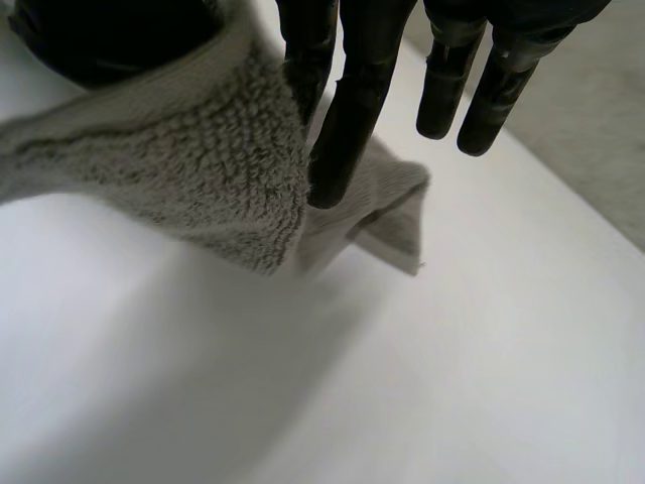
What's the distance from my viewpoint to the point at (x=585, y=314) in centimeters? Leave out the unit.
40.6
Looking at this photo, what's the depth of the point at (x=468, y=420) in centimeters? Leave out the unit.
25.4
How far would I have to move to get from the point at (x=622, y=432) to the point at (x=626, y=162) in a straight line in centimeters? Leave out the unit.
44.3
Compared with the point at (x=626, y=162), is the point at (x=498, y=281) farther from the camera? Answer yes or no.
No
nearer the camera? the point at (x=622, y=432) or the point at (x=175, y=387)
point at (x=175, y=387)
